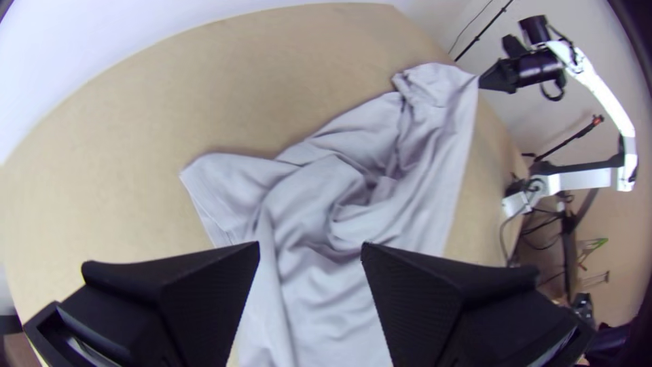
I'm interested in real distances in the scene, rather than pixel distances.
Operator: Give me the direct distance from the point at [212, 26] to the point at [301, 64].
Robot: 20.2 cm
Operator: Give me the direct distance from the point at [272, 276] to the point at [279, 313].
Robot: 4.3 cm
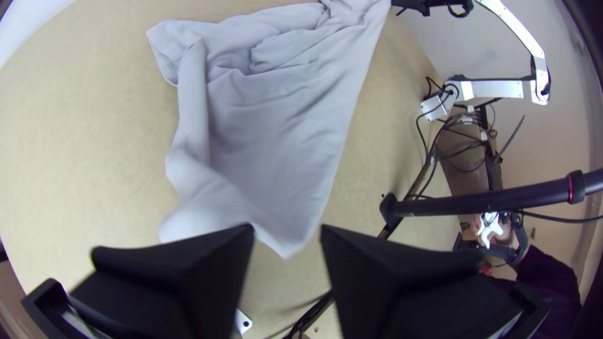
Operator: Give me the direct distance from the point at [282, 95] to the point at [340, 116].
Robot: 9.9 cm
Operator: Give me the direct distance from the point at [304, 31] to the point at [362, 29].
Robot: 12.3 cm
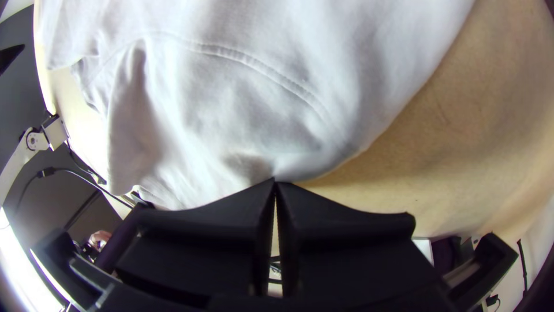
Operator: Give me the direct distance from the point at [303, 185] to the point at [404, 157].
Robot: 5.6 cm
Operator: Give me the direct distance from the point at [444, 117] to the point at [357, 163].
Robot: 5.0 cm
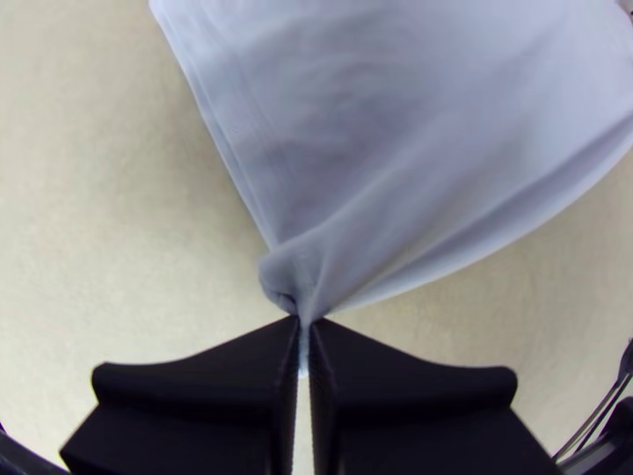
Operator: Give me the direct distance from the point at [179, 37] to the point at [409, 13].
Robot: 12.2 cm
Operator: Give me the direct distance from the point at [483, 328] to the point at [380, 49].
Robot: 15.6 cm
